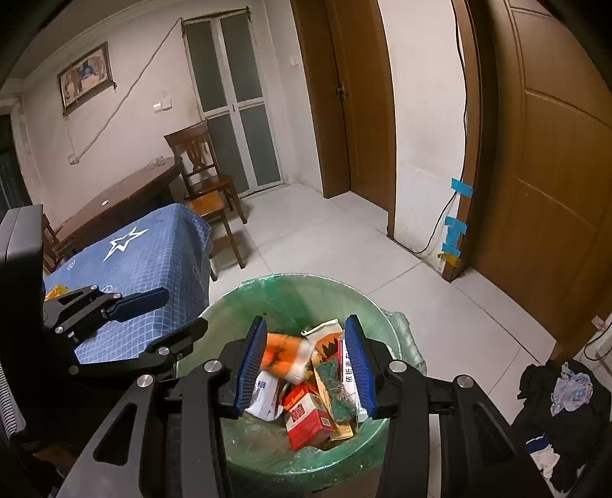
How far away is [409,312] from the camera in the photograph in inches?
39.79

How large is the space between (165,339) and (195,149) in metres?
2.109

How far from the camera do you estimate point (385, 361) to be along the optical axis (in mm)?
80

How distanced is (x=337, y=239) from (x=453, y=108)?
107.7cm

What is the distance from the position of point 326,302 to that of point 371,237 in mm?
1294

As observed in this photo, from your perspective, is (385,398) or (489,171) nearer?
(385,398)

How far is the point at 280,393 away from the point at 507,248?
1.179 meters

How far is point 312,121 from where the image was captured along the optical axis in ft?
5.498

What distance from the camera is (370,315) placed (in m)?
0.242

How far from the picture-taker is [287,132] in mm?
2122

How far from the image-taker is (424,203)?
42.02 inches

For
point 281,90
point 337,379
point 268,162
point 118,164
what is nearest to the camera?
point 337,379

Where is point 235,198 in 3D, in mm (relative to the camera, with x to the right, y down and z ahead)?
(-590, -506, 1789)

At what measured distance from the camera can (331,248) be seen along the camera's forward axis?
1.482 m

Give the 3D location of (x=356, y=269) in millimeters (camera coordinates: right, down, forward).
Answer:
(266, 45, 1297)

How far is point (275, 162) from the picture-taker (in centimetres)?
231.0

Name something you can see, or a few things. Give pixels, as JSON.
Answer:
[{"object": "trash bin", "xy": [306, 456]}]

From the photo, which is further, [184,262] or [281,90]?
[281,90]
